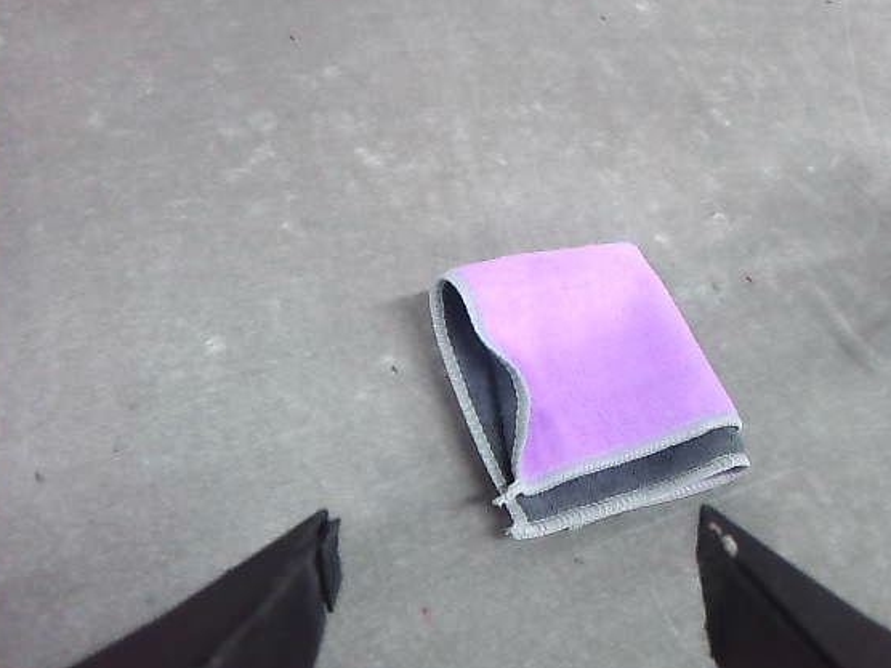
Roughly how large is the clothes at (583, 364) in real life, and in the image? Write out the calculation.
Actual span ≈ 13.6 cm
Edges: (548, 252), (629, 510)
Span in pixels = √((629 − 548)² + (510 − 252)²) = 270 px
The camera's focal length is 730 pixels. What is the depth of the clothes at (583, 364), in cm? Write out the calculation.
Distance from the camera = focal length × actual span / span in pixels = 730 × 13.6 / 270 = 36.8 cm
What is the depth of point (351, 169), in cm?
40.8
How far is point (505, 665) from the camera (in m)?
0.29
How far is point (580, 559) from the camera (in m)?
0.32
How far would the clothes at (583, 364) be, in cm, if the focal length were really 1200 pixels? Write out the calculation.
Distance from the camera = focal length × actual span / span in pixels = 1200 × 13.6 / 270 = 60.4 cm
